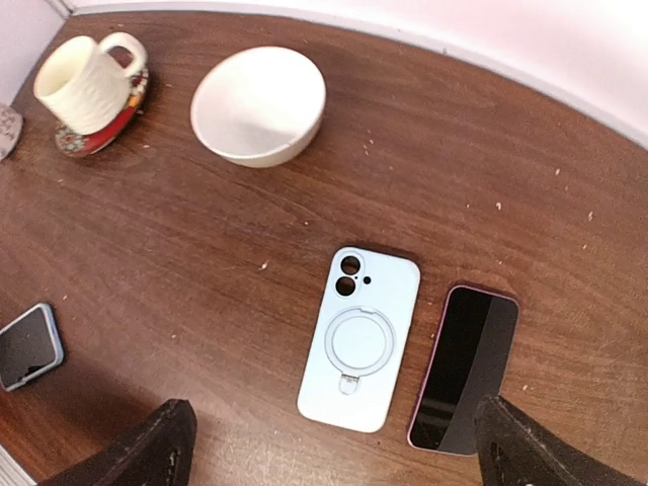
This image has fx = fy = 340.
fingertip distance (the phone @ [471, 351]) (centimeters): 21.5
